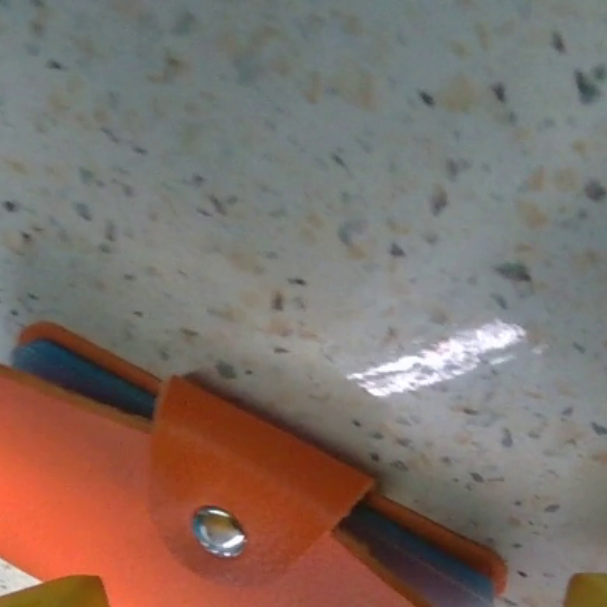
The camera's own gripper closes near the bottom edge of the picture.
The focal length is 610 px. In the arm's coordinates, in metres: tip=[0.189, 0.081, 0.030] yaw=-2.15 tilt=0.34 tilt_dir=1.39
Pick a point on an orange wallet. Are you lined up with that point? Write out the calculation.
Orange wallet: at (80, 486)
Where the gripper would land: (346, 576)
Error right in the image ≈ -0.052 m
Error up in the image ≈ 0.004 m
Image right, in the arm's axes = (cos(yaw), sin(yaw)) = (cos(-2.15), sin(-2.15)) = (-0.547, -0.837)
Image up, in the arm's axes = (-sin(yaw), cos(yaw)) = (0.837, -0.547)
Move = error right × image right + error up × image up = -0.052 × (-0.547, -0.837) + 0.004 × (0.837, -0.547) = (0.032, 0.041) m
Target = tip + move = (0.189, 0.081) + (0.032, 0.041) = (0.221, 0.122) m
Length of the move = √(0.032² + 0.041²) = 0.052 m
Lined up (within 0.02 m)? 0.052 ≥ 0.02, so no
